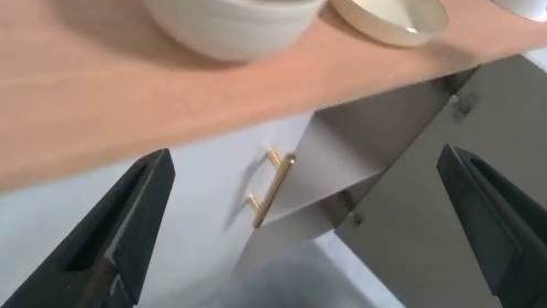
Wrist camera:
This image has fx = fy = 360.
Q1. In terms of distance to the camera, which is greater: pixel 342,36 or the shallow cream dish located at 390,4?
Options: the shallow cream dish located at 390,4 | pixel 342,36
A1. the shallow cream dish located at 390,4

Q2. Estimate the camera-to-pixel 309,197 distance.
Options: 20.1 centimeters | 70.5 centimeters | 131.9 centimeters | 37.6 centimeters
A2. 70.5 centimeters

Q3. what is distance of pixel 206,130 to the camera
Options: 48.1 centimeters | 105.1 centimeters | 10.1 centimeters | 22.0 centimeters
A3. 22.0 centimeters

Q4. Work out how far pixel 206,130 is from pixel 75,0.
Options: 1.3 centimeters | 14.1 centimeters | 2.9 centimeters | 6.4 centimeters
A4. 14.1 centimeters

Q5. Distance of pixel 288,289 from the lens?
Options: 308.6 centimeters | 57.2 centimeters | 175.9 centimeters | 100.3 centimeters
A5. 100.3 centimeters

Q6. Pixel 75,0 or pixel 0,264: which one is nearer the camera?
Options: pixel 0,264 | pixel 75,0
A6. pixel 0,264

